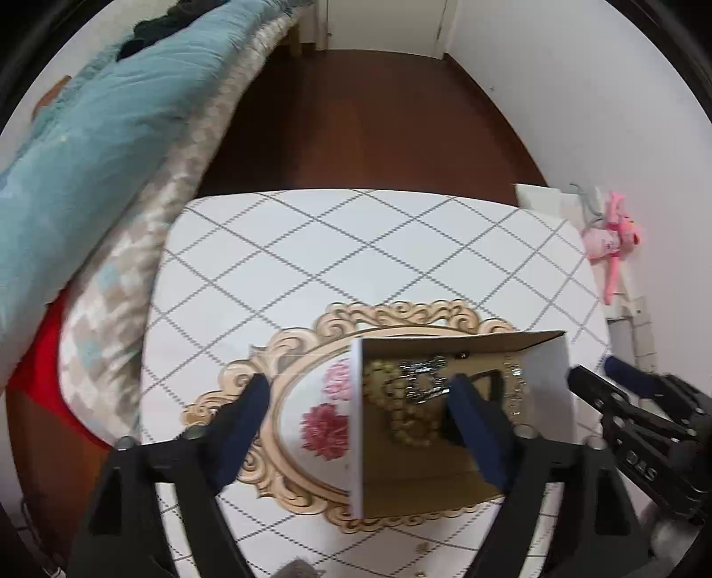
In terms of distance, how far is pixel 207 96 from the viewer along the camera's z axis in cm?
32.8

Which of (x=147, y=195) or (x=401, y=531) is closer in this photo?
(x=401, y=531)

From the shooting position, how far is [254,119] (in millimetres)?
950

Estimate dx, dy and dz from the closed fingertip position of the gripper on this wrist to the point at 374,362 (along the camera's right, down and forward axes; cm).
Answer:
(1.4, 1.4, 9.0)

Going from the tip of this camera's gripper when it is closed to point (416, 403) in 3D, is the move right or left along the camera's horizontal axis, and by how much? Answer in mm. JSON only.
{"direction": "right", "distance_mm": 49}

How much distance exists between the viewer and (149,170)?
25.6cm

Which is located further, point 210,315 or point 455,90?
point 455,90

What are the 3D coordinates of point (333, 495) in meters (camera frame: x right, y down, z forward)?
(-0.021, 0.164, 0.189)

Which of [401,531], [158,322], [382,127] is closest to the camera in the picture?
[401,531]

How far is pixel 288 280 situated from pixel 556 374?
256 mm

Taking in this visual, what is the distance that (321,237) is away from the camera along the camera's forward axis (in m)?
0.267

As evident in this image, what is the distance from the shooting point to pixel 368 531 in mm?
178

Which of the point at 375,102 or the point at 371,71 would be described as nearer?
the point at 375,102

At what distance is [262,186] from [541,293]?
86.2cm

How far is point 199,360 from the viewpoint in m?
0.219

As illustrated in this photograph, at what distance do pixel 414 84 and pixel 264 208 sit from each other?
147.8 centimetres

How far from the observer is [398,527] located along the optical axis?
0.181 m

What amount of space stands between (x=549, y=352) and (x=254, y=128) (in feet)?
4.025

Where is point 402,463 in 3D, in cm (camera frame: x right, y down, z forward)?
(3.8, 13.6, 20.0)

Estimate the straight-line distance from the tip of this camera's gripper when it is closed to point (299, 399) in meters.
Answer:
0.109

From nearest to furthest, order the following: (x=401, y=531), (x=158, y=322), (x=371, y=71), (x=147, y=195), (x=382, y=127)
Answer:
(x=401, y=531), (x=158, y=322), (x=147, y=195), (x=382, y=127), (x=371, y=71)

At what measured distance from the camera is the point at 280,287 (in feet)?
0.809

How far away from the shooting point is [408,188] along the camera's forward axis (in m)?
0.860

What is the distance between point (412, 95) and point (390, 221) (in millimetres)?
1301

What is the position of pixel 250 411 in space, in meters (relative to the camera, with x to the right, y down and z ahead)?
(-0.039, 0.040, 0.089)

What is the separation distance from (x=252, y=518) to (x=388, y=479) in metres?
0.129

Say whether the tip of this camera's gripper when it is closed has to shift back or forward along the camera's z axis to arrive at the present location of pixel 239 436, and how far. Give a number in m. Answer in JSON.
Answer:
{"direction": "back", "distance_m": 0.051}
